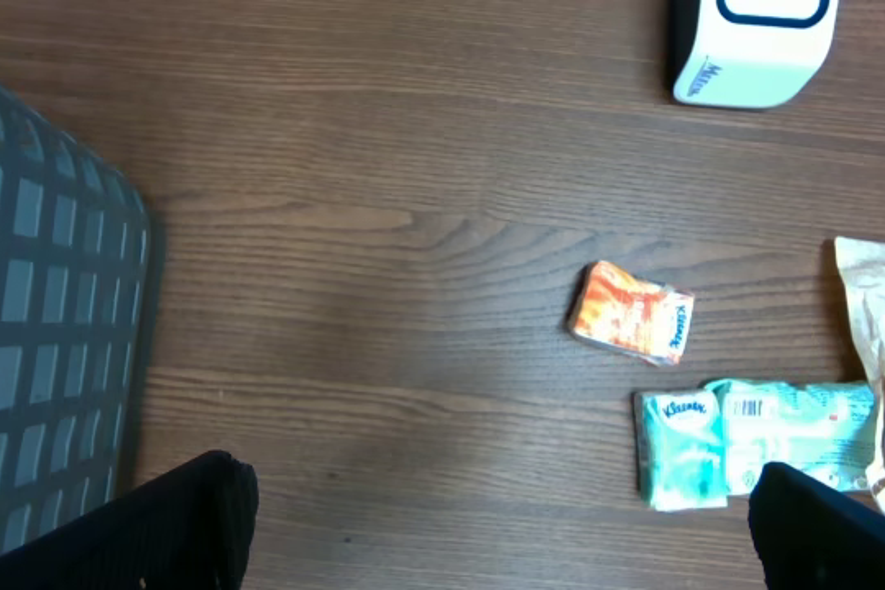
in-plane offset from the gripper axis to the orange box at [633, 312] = 3.5 inches right, 3.6 inches down
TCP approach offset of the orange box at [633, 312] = 9.4 inches
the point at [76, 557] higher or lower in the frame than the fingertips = lower
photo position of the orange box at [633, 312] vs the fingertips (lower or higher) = higher
